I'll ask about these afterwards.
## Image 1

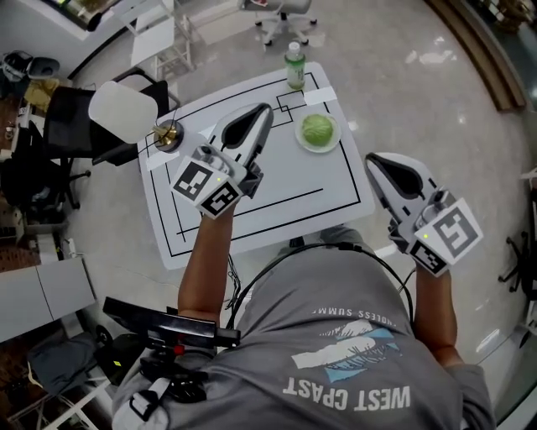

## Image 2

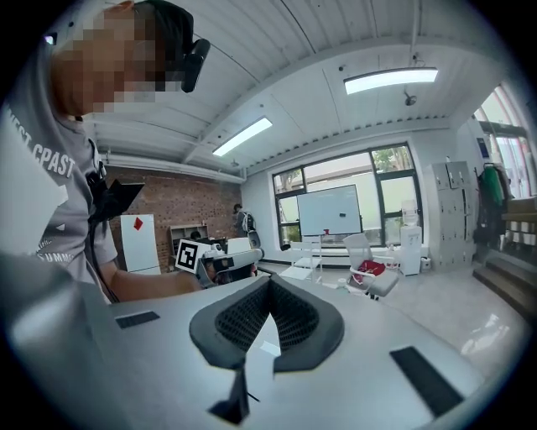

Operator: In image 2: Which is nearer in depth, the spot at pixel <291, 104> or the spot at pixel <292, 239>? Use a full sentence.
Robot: Of the two, the spot at pixel <291, 104> and the spot at pixel <292, 239>, the one nearest the camera is the spot at pixel <291, 104>.
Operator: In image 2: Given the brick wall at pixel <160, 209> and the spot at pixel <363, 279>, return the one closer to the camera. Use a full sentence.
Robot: The brick wall at pixel <160, 209> and the spot at pixel <363, 279> differ in depth, and the closer of them is the spot at pixel <363, 279>.
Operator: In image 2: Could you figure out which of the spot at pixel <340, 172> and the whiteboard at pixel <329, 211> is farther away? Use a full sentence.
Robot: Of the spot at pixel <340, 172> and the whiteboard at pixel <329, 211>, the more distant from the viewpoint is the spot at pixel <340, 172>.
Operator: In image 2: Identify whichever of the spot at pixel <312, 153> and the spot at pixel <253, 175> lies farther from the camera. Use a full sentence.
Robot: Between the spot at pixel <253, 175> and the spot at pixel <312, 153>, the one that lies farther from the camera is the spot at pixel <253, 175>.
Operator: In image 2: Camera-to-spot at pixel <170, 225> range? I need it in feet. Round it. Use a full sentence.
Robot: The depth of the spot at pixel <170, 225> is 7 ft.
